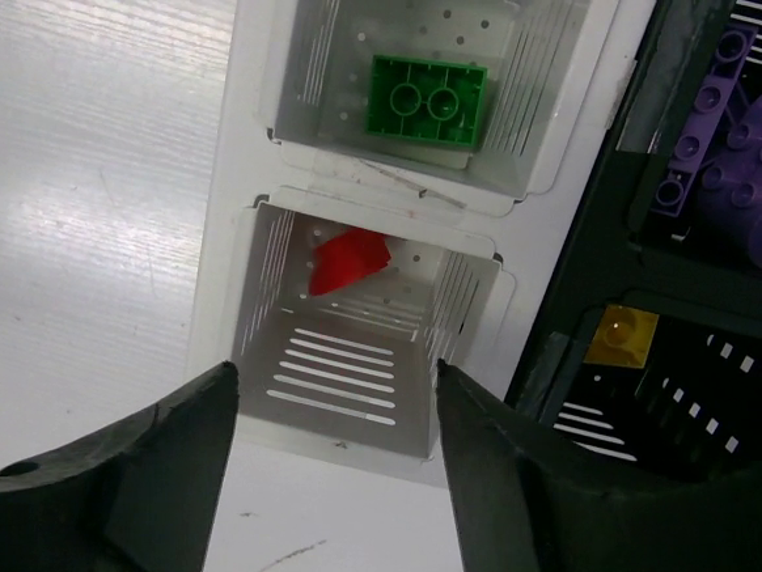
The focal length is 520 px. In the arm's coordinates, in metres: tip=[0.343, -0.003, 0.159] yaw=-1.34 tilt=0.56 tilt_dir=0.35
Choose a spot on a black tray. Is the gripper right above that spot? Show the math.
Black tray: pixel (698, 393)
Where the gripper would land: (359, 287)
Error right in the picture ≈ 0.147 m
Error up in the picture ≈ -0.038 m
Picture right, in the arm's axes = (cos(yaw), sin(yaw)) = (cos(-1.34), sin(-1.34)) = (0.229, -0.973)
Picture up, in the arm's axes = (-sin(yaw), cos(yaw)) = (0.973, 0.229)
Move = error right × picture right + error up × picture up = 0.147 × (0.229, -0.973) + (-0.038) × (0.973, 0.229) = (-0.003, -0.152) m
New position = tip + move = (0.343, -0.003) + (-0.003, -0.152) = (0.340, -0.155) m
Length of the move = √((-0.003)² + (-0.152)²) = 0.152 m
Lined up (within 0.02 m)? 0.152 ≥ 0.02, so no
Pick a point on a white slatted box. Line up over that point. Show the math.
White slatted box: pixel (333, 372)
Where the gripper would land: (359, 287)
Error right in the picture ≈ -0.009 m
Error up in the picture ≈ -0.030 m
Picture right, in the arm's axes = (cos(yaw), sin(yaw)) = (cos(-1.34), sin(-1.34)) = (0.229, -0.973)
Picture up, in the arm's axes = (-sin(yaw), cos(yaw)) = (0.973, 0.229)
Move = error right × picture right + error up × picture up = -0.009 × (0.229, -0.973) + (-0.030) × (0.973, 0.229) = (-0.031, 0.002) m
New position = tip + move = (0.343, -0.003) + (-0.031, 0.002) = (0.312, -0.001) m
Length of the move = √((-0.031)² + 0.002²) = 0.031 m
Lined up to begin with (within 0.02 m)? 0.031 ≥ 0.02, so no
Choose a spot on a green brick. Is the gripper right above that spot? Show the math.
Green brick: pixel (428, 97)
Where the gripper would land: (359, 287)
Error right in the picture ≈ 0.029 m
Error up in the picture ≈ 0.083 m
Picture right, in the arm's axes = (cos(yaw), sin(yaw)) = (cos(-1.34), sin(-1.34)) = (0.229, -0.973)
Picture up, in the arm's axes = (-sin(yaw), cos(yaw)) = (0.973, 0.229)
Move = error right × picture right + error up × picture up = 0.029 × (0.229, -0.973) + 0.083 × (0.973, 0.229) = (0.087, -0.009) m
New position = tip + move = (0.343, -0.003) + (0.087, -0.009) = (0.430, -0.012) m
Length of the move = √(0.087² + (-0.009)²) = 0.087 m
Lined up (within 0.02 m)? 0.087 ≥ 0.02, so no
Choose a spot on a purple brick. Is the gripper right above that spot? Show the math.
Purple brick: pixel (710, 118)
Where the gripper would land: (359, 287)
Error right in the picture ≈ 0.123 m
Error up in the picture ≈ 0.073 m
Picture right, in the arm's axes = (cos(yaw), sin(yaw)) = (cos(-1.34), sin(-1.34)) = (0.229, -0.973)
Picture up, in the arm's axes = (-sin(yaw), cos(yaw)) = (0.973, 0.229)
Move = error right × picture right + error up × picture up = 0.123 × (0.229, -0.973) + 0.073 × (0.973, 0.229) = (0.099, -0.103) m
New position = tip + move = (0.343, -0.003) + (0.099, -0.103) = (0.442, -0.106) m
Length of the move = √(0.099² + (-0.103)²) = 0.143 m
Lined up (within 0.02 m)? 0.143 ≥ 0.02, so no
